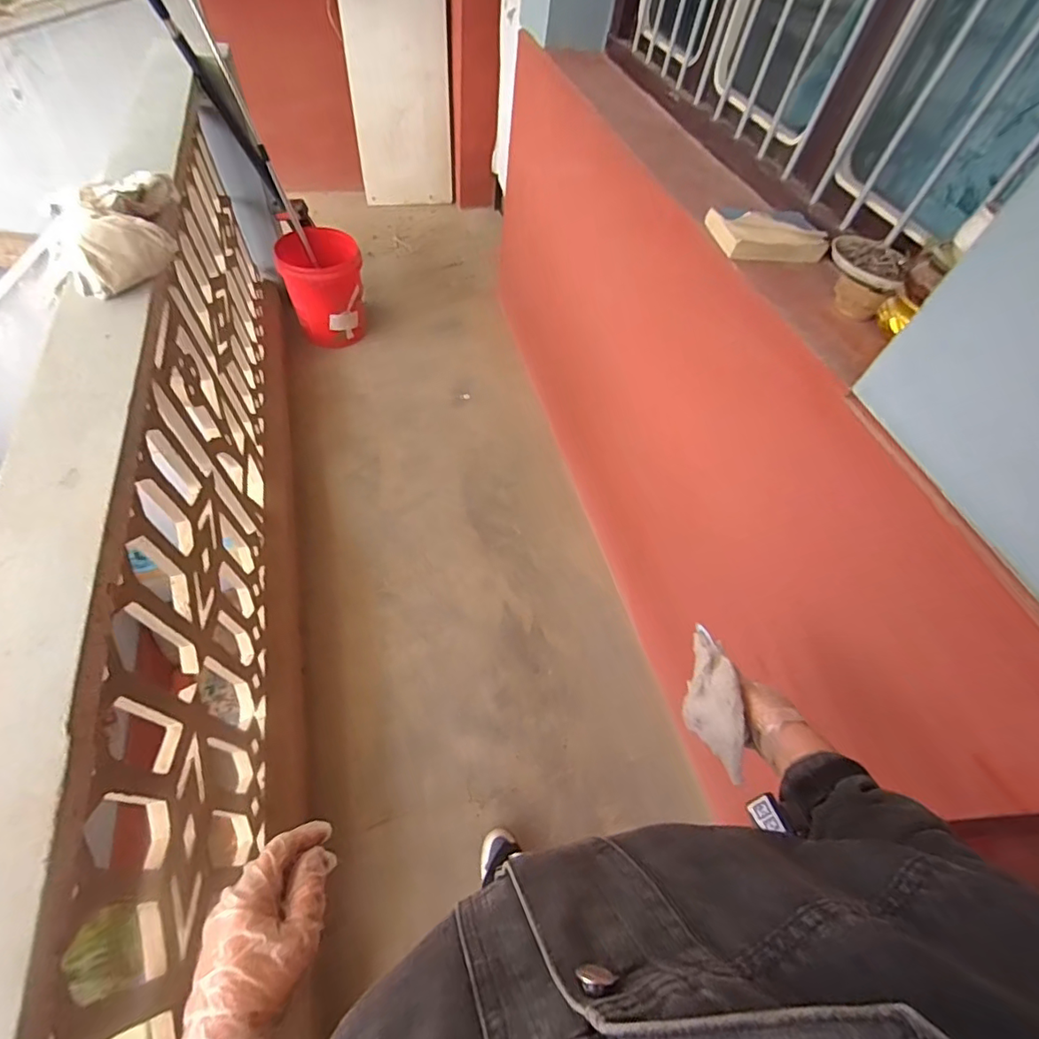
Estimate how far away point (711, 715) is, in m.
0.659
